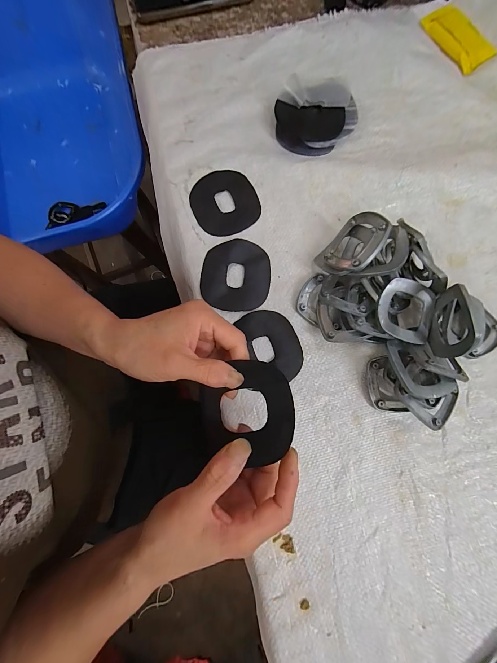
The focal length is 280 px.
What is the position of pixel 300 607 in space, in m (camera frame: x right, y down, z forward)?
(0.047, 0.249, 0.248)

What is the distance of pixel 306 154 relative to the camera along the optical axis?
0.341m

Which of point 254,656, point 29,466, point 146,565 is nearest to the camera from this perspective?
point 146,565

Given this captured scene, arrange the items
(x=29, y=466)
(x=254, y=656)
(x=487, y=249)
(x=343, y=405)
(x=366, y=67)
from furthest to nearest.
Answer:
(x=254, y=656) → (x=366, y=67) → (x=487, y=249) → (x=343, y=405) → (x=29, y=466)

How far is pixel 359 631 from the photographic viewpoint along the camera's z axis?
245 millimetres

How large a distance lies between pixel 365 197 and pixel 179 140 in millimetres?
237

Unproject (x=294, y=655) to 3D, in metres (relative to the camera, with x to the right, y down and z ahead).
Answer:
(0.040, 0.284, 0.242)

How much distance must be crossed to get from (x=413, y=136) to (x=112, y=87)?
27.56 inches

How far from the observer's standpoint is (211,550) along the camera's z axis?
0.178 metres

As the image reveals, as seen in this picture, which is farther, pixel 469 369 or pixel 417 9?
pixel 417 9

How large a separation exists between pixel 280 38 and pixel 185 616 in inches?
55.28

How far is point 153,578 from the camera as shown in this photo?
0.183 meters

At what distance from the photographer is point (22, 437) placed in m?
0.205

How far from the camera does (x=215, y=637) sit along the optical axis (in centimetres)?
85.0

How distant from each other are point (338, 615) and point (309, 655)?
40 millimetres

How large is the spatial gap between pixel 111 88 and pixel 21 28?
215 mm

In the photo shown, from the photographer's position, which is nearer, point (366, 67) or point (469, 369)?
point (469, 369)

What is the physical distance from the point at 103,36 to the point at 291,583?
3.252 ft

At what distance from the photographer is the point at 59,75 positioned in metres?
0.662

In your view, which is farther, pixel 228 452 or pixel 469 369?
pixel 469 369

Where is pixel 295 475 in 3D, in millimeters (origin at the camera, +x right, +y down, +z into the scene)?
(33, 101, 193)

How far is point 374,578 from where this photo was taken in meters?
0.253

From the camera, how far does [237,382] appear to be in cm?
20.7
